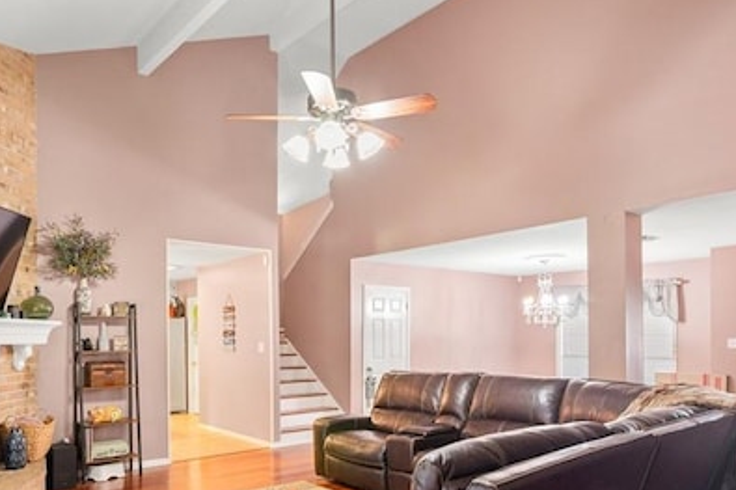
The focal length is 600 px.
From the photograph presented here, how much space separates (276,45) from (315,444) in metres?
4.47

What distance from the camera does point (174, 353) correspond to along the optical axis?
898cm

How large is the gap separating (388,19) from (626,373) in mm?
4715

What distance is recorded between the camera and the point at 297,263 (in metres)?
8.87

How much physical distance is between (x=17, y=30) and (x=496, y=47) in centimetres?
431

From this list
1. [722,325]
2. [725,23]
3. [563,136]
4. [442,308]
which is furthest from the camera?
[442,308]

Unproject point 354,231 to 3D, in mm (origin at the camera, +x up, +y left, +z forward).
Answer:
(155, 192, 7870)

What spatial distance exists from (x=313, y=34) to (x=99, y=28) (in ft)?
8.81

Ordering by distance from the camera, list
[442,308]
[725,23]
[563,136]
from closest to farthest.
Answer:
[725,23], [563,136], [442,308]

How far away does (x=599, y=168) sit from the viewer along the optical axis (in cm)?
535

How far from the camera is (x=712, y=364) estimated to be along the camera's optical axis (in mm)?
7223

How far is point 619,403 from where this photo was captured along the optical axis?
3.92 meters

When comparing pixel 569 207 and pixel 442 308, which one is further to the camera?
pixel 442 308

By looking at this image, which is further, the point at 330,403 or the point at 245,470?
the point at 330,403

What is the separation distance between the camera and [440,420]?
488 cm

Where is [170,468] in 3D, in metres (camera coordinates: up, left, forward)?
(-2.09, 1.85, 5.32)

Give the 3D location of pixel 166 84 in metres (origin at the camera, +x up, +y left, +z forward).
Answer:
(1.58, 2.01, 5.96)

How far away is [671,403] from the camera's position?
8.86ft

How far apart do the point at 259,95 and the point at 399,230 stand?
7.24ft

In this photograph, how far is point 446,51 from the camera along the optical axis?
6764 mm

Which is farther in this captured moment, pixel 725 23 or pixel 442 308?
pixel 442 308

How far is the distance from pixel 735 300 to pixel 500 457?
6549 millimetres

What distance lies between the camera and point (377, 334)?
26.0ft
